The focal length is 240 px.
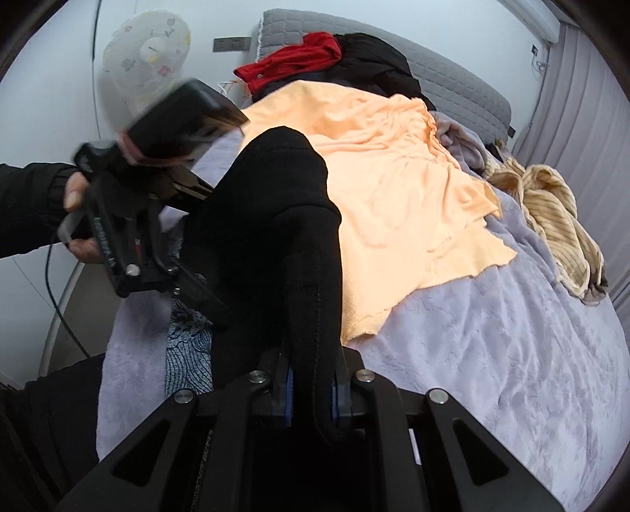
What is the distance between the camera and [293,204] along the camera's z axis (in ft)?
0.435

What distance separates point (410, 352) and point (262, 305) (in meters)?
0.156

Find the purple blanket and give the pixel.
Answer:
[512, 355]

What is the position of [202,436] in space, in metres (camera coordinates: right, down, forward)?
(-0.036, 0.057, 0.062)

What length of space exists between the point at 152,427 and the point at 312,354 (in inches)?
2.58

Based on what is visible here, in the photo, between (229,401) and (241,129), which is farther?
(241,129)

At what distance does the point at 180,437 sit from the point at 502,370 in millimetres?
337

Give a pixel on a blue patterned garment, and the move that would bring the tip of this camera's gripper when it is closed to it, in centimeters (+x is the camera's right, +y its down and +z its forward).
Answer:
(185,355), offset (-10.0, 3.3, 3.8)

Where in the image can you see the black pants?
[276,236]

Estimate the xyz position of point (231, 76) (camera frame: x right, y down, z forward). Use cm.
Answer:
(-37.3, -91.7, 84.4)

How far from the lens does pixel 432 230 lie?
0.358 metres

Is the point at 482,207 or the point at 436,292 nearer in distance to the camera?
the point at 436,292

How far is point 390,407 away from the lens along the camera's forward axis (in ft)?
0.206

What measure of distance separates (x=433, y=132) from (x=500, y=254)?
1.179 ft

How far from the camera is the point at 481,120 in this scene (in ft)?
3.174

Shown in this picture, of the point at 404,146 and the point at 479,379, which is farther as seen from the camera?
the point at 404,146

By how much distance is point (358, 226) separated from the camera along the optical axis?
1.046 feet

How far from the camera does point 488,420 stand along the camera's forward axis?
16.9cm

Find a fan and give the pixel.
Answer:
[146,51]

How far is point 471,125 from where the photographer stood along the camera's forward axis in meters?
0.986

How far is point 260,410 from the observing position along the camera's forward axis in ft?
0.221

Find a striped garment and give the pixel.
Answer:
[551, 205]

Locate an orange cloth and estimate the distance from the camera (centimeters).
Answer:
(394, 197), 38.9 centimeters
